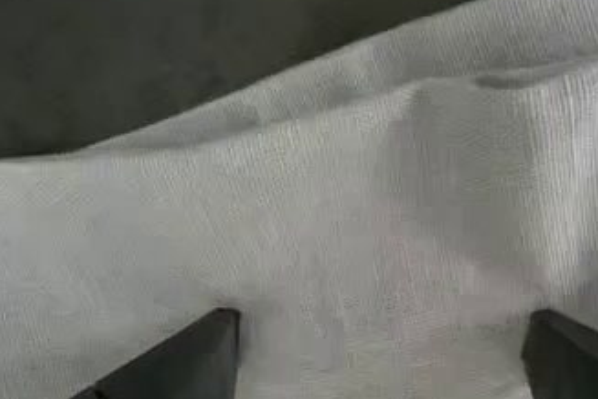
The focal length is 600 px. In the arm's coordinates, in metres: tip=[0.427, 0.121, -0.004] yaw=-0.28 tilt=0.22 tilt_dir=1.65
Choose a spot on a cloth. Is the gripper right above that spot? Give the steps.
Cloth: at (379, 260)
Going straight down, the gripper lands at: (395, 339)
Gap right in the image ≈ -0.003 m
Gap up in the image ≈ 0.016 m
Image right, in the arm's axes = (cos(yaw), sin(yaw)) = (cos(-0.28), sin(-0.28)) = (0.961, -0.276)
Image up, in the arm's axes = (-sin(yaw), cos(yaw)) = (0.276, 0.961)
Move = gap right × image right + gap up × image up = -0.003 × (0.961, -0.276) + 0.016 × (0.276, 0.961) = (0.002, 0.016) m
New position = tip + move = (0.427, 0.121) + (0.002, 0.016) = (0.429, 0.137) m
Distance to move = √(0.002² + 0.016²) = 0.016 m
Lined up (within 0.02 m)? 0.016 < 0.02, so yes
